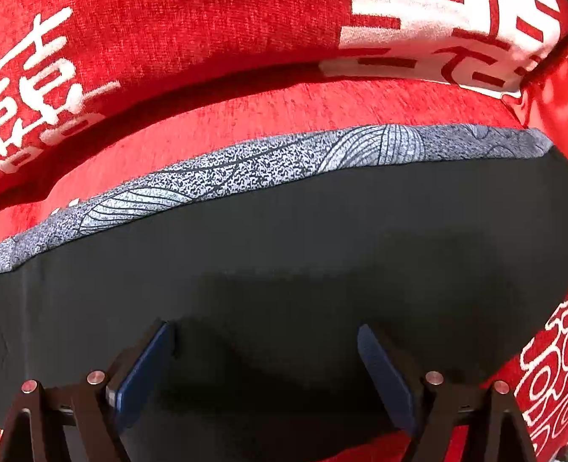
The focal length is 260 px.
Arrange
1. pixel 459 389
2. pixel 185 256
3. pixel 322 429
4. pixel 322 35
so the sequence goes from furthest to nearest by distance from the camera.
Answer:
pixel 322 35
pixel 185 256
pixel 322 429
pixel 459 389

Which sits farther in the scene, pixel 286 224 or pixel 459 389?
pixel 286 224

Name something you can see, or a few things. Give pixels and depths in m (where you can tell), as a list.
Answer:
- red back cushion (160, 22)
- grey patterned strip (245, 165): 0.138 m
- black pants (305, 268): 0.124 m
- red sofa seat (263, 106): 0.197 m

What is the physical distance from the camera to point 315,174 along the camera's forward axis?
14.1cm

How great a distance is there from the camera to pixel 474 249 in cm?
12.3

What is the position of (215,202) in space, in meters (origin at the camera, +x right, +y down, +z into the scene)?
(-0.037, -0.016, 0.138)

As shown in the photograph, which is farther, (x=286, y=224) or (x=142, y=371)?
(x=286, y=224)

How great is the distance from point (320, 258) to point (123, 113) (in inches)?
8.17

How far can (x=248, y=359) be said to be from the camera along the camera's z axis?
4.20 inches

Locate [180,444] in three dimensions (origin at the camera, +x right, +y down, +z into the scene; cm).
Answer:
(-4.8, 10.2, 8.8)

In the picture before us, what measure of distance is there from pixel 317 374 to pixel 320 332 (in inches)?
0.76

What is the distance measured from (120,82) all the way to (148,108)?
1.88 inches

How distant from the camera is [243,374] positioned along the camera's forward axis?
4.08 inches

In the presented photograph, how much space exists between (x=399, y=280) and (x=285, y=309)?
0.188ft

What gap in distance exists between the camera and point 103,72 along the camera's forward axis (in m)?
0.135

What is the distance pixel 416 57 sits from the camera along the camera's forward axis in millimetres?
205

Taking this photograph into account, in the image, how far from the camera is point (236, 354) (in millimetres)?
108

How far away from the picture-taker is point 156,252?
12.9cm
